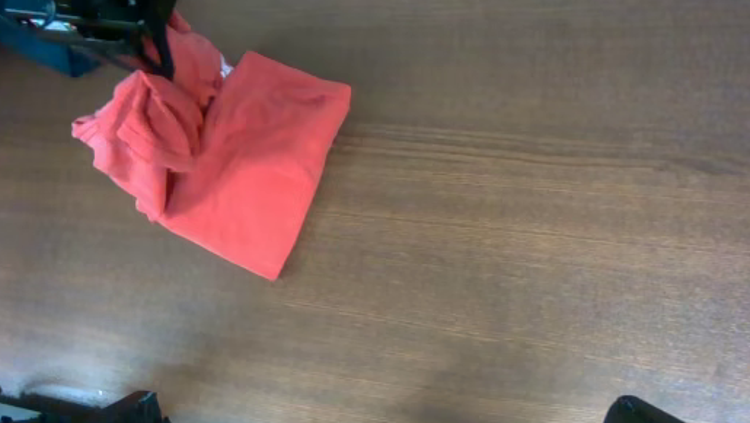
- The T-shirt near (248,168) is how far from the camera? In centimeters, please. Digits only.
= 49.1
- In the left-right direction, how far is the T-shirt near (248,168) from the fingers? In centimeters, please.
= left 14.1
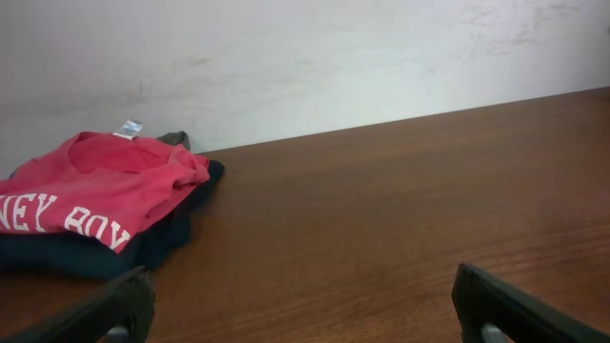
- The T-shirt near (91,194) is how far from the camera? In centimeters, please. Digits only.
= 33.1
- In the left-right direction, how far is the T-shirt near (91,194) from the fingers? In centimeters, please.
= left 23.1
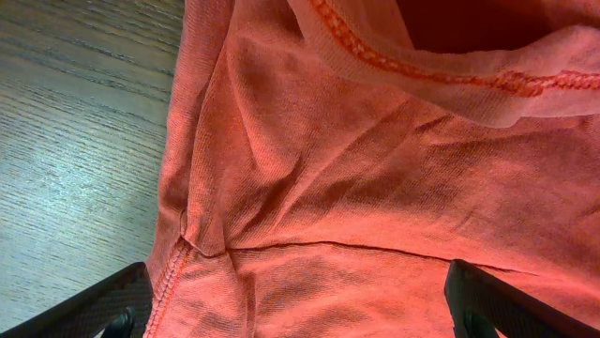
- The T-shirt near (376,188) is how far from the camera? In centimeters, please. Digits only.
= 11.3
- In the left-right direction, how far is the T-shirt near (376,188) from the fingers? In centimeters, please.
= right 2.9
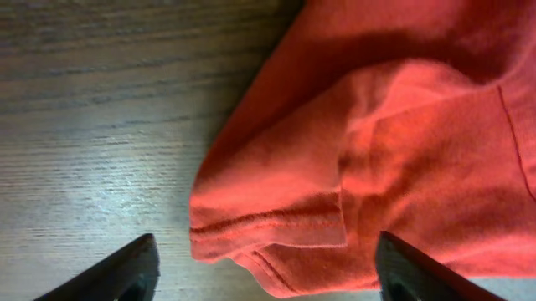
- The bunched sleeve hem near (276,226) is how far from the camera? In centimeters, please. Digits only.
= 11.3
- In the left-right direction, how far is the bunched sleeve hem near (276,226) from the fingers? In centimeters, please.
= right 0.4
